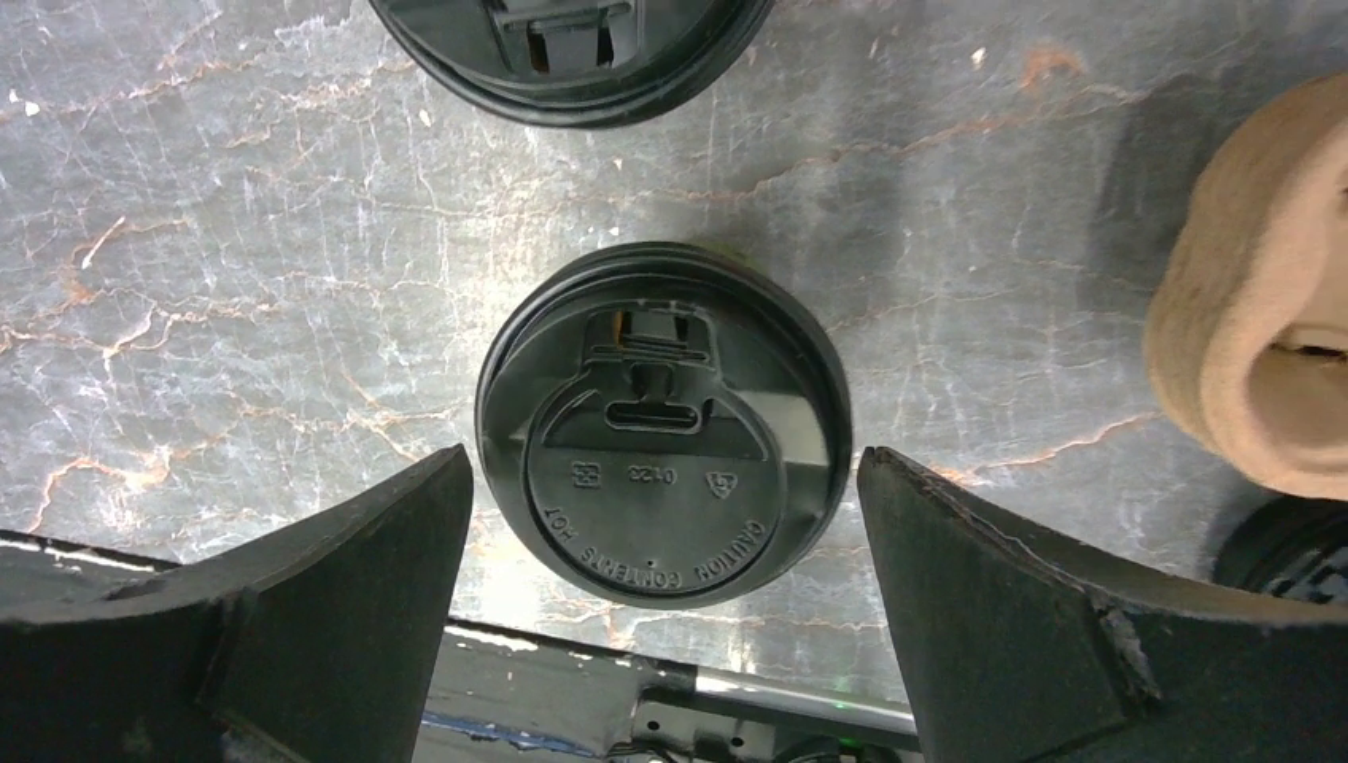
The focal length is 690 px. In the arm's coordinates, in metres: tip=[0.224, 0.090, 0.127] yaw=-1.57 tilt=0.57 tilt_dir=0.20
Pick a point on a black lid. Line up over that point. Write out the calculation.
Black lid: pixel (666, 412)
Where the gripper would land: (664, 458)
Gap right in the image ≈ 0.001 m
Gap up in the image ≈ 0.011 m
Image right, in the arm's axes = (cos(yaw), sin(yaw)) = (cos(-1.57), sin(-1.57)) = (0.001, -1.000)
Image up, in the arm's axes = (-sin(yaw), cos(yaw)) = (1.000, 0.001)
Move = gap right * image right + gap up * image up = 0.001 * (0.001, -1.000) + 0.011 * (1.000, 0.001) = (0.011, -0.001) m
Goal = tip + move = (0.224, 0.090) + (0.011, -0.001) = (0.235, 0.089) m
Distance to move = sqrt(0.011^2 + (-0.001)^2) = 0.011 m
Lined up before moving (within 0.02 m)? 0.011 < 0.02, so yes
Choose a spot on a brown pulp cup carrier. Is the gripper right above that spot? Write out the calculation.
Brown pulp cup carrier: pixel (1247, 318)
Where the gripper would land: (664, 458)
Gap right in the image ≈ 0.138 m
Gap up in the image ≈ 0.025 m
Image right, in the arm's axes = (cos(yaw), sin(yaw)) = (cos(-1.57), sin(-1.57)) = (0.001, -1.000)
Image up, in the arm's axes = (-sin(yaw), cos(yaw)) = (1.000, 0.001)
Move = gap right * image right + gap up * image up = 0.138 * (0.001, -1.000) + 0.025 * (1.000, 0.001) = (0.025, -0.138) m
Goal = tip + move = (0.224, 0.090) + (0.025, -0.138) = (0.249, -0.048) m
Distance to move = sqrt(0.025^2 + (-0.138)^2) = 0.140 m
Lined up (within 0.02 m)? 0.140 >= 0.02, so no
